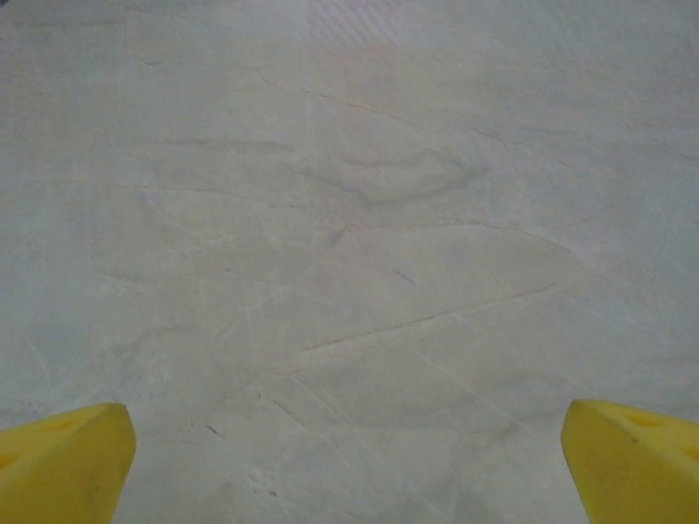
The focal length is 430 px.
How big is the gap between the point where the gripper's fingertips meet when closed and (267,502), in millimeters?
54

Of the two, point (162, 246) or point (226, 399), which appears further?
point (162, 246)

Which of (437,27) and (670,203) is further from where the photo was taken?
(437,27)

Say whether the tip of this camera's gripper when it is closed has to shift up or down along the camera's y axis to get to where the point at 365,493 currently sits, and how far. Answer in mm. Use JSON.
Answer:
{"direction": "down", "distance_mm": 34}

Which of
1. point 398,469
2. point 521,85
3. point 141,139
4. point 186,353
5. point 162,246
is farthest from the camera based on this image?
point 521,85

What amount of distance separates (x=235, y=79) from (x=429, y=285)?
17.6cm

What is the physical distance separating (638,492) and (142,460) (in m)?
0.130

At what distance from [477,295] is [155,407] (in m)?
0.123

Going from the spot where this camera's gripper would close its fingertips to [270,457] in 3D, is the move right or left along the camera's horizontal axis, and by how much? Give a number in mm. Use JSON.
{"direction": "left", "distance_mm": 24}

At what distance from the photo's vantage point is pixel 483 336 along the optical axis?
0.514 feet

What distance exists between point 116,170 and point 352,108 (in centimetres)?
12.6

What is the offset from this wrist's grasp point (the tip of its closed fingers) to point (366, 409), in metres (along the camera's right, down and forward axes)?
(0.007, 0.013, 0.049)

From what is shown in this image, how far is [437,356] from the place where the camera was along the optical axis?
152 millimetres

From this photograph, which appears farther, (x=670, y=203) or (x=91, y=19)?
(x=91, y=19)

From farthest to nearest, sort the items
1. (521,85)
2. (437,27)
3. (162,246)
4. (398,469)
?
(437,27) → (521,85) → (162,246) → (398,469)

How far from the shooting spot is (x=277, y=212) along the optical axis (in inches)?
7.57

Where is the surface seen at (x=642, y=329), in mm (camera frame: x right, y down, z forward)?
(112, 25, 159)

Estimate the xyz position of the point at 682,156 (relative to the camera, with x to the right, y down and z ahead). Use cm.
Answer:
(17.2, -5.4, 21.5)

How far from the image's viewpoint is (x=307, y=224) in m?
0.188

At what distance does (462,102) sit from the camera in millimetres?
241

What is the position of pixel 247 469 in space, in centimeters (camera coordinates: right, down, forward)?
(-2.9, 6.3, 13.1)

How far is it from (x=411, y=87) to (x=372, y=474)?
207 mm

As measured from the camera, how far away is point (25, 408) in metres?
0.142

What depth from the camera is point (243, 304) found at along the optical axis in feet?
0.541

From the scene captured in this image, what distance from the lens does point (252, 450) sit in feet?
0.440

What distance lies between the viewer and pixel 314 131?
22.5 centimetres

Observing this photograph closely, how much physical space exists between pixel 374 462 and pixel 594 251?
12.7 cm
